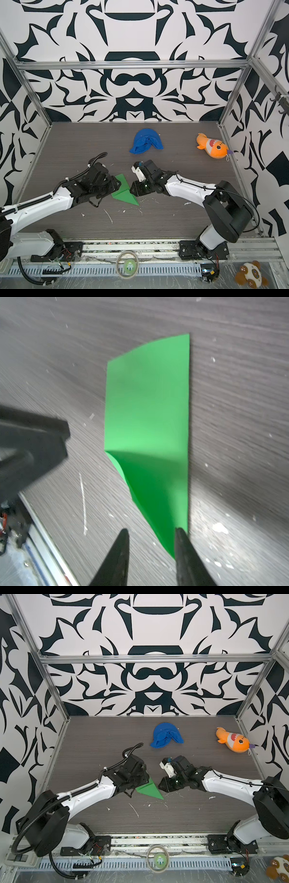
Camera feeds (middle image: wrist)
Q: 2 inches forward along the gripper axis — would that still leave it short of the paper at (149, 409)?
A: yep
